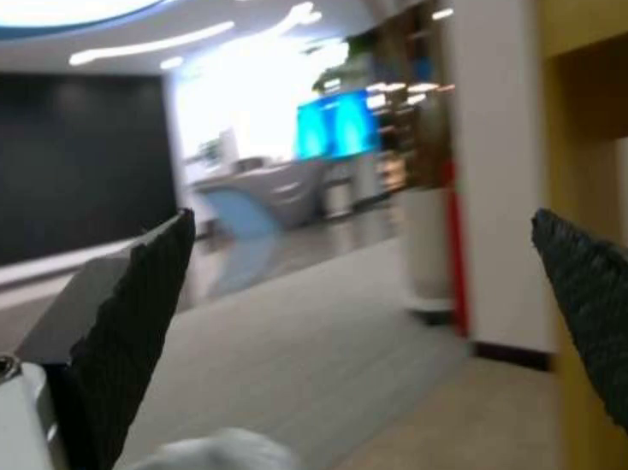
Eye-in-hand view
more distant: the point at (493, 49) or the point at (576, 401):
point at (493, 49)
range to the point at (420, 229) (feet):
6.1
the point at (519, 301) distance to camera (feet):
4.5
the point at (352, 323) distance from viewpoint (feet):
6.9
